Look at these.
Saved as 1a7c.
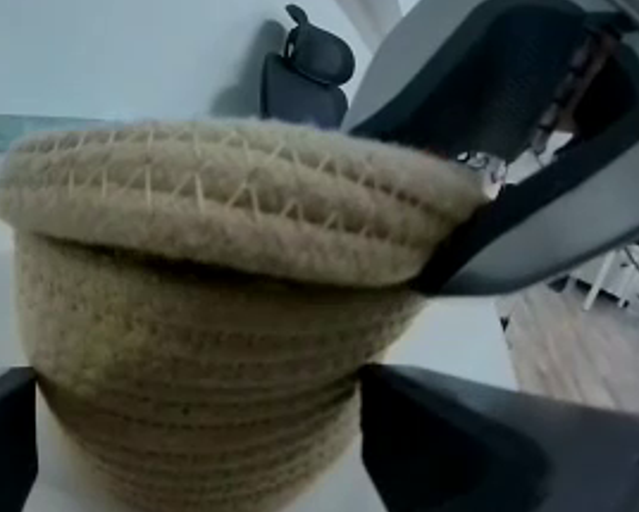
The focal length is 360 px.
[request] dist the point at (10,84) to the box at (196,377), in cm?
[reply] roughly 50.6 centimeters
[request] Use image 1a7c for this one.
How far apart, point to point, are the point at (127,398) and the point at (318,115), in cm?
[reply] roughly 106.2 centimeters
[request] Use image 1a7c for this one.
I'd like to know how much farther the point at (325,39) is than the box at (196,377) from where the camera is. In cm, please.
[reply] roughly 88.3 centimeters
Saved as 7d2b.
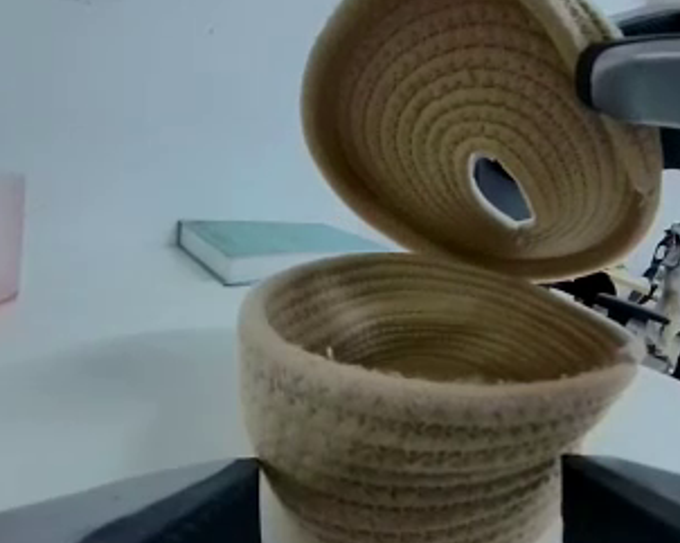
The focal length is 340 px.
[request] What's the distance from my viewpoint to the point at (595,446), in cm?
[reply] roughly 18.0 centimeters
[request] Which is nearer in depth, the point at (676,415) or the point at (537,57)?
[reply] the point at (537,57)
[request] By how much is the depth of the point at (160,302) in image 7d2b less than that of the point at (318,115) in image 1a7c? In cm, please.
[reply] 72.1 centimeters
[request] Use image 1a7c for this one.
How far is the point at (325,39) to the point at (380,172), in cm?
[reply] roughly 106.9 centimeters
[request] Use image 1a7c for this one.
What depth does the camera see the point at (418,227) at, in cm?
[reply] roughly 7.1 centimeters
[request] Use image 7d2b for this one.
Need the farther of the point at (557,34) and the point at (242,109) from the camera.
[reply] the point at (242,109)
